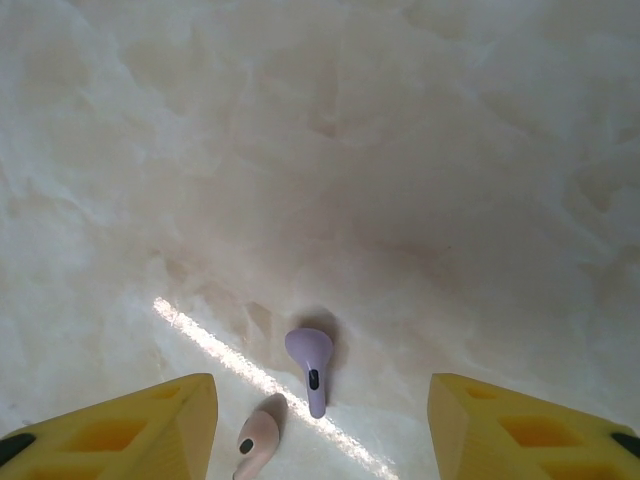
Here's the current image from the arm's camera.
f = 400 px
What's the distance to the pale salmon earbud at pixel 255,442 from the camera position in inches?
~5.3 inches

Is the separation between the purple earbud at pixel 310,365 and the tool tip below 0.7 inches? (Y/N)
N

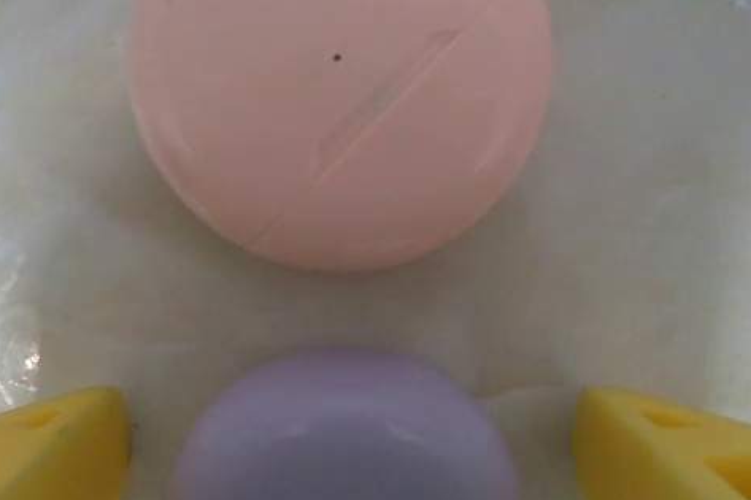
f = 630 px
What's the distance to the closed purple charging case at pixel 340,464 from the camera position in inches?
~2.9 inches

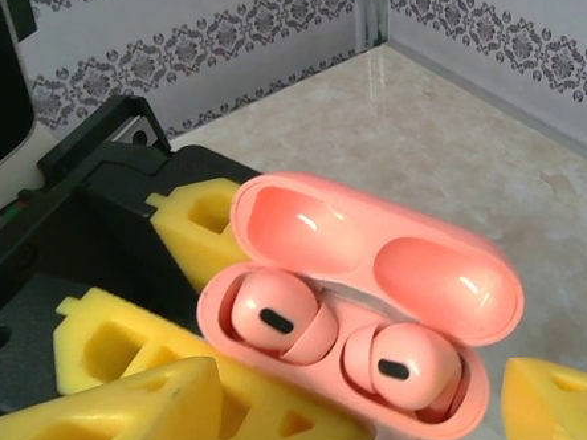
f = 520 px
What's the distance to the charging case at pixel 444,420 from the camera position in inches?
~3.8 inches

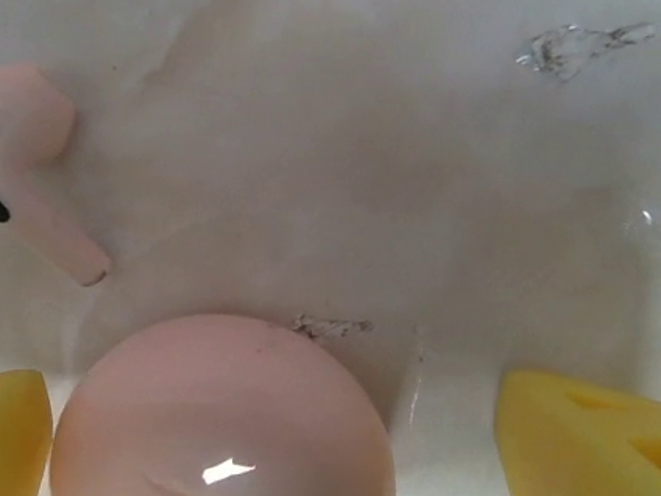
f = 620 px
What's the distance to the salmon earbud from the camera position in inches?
~3.1 inches

